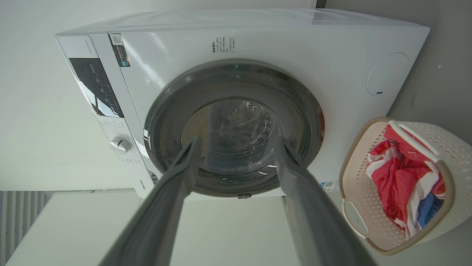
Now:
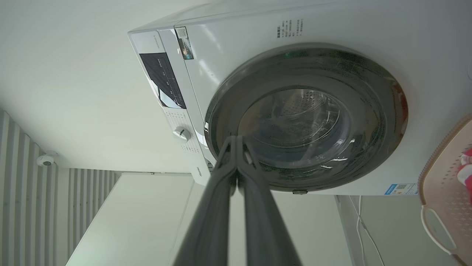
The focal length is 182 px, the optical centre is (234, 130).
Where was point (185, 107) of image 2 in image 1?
[122, 115]
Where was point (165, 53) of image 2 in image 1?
[98, 59]
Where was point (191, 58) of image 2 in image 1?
[128, 65]
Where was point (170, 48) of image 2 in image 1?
[103, 54]
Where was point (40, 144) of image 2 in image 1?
out of view
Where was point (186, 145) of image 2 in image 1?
[126, 156]
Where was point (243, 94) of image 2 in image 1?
[184, 103]
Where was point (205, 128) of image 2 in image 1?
[145, 137]
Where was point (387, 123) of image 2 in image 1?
[310, 130]
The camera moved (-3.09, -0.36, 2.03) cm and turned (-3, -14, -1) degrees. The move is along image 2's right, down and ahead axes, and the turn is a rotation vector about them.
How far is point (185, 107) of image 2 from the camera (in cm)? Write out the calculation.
Match in image 1: (122, 115)
Lens distortion: small
Without the rotation = (122, 115) rotated by (3, 14, 1) degrees = (176, 106)
Parallax in x = 176 − 185 = -9 px, too small to triangulate
Estimated depth ≈ 50.3 cm
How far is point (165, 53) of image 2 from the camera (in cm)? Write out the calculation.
Match in image 1: (98, 59)
Lens distortion: small
Without the rotation = (98, 59) rotated by (3, 14, 1) degrees = (157, 56)
Parallax in x = 157 − 165 = -8 px, too small to triangulate
Estimated depth ≈ 40.6 cm
